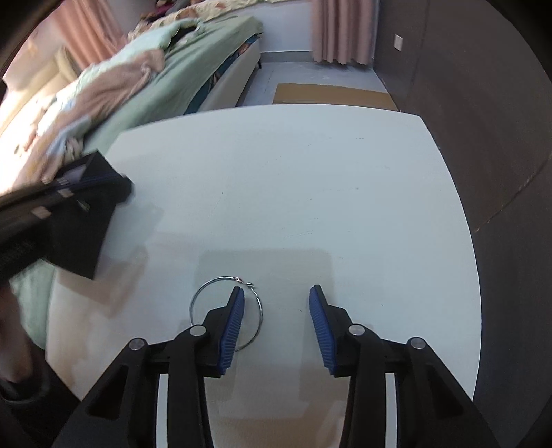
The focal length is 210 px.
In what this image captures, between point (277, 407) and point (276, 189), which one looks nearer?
point (277, 407)

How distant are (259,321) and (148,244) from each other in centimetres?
11.3

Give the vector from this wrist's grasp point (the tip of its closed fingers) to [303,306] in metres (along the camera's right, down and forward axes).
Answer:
(0.016, 0.007, -0.003)

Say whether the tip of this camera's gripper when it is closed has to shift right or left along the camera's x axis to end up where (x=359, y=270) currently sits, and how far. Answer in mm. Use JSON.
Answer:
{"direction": "right", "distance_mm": 54}

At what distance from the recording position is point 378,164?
0.163 metres

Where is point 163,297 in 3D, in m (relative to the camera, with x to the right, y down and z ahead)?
(-0.084, 0.046, 0.138)

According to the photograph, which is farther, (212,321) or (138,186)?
(138,186)

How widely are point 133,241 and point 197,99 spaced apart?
1.805 feet

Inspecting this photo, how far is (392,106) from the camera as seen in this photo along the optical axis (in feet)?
2.897

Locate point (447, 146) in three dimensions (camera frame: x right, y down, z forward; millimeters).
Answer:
(599, -311, 506)

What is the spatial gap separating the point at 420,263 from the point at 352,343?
0.093 m

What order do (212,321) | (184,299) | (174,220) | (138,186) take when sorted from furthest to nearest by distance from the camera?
(138,186), (174,220), (184,299), (212,321)

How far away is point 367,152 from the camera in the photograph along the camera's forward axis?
0.170 m

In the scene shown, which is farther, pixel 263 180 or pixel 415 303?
pixel 263 180

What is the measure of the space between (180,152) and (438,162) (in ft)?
0.886

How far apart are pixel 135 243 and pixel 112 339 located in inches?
3.55

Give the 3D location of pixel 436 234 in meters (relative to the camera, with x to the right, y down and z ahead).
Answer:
(0.125, -0.001, 0.130)

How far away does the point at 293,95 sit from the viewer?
0.974 metres

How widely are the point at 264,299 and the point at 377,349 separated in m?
0.081

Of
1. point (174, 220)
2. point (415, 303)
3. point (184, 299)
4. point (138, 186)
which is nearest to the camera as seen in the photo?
point (415, 303)

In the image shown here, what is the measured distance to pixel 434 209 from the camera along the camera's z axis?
13.8 cm

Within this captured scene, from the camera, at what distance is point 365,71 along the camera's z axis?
1.094 m

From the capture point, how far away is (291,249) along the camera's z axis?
0.467ft

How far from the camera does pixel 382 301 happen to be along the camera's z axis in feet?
0.391

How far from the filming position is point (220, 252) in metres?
0.147

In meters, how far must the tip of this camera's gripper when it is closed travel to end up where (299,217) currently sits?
0.057

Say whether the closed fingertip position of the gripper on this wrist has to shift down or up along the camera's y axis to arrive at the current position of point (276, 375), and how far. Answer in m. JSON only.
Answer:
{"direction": "down", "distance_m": 0.048}
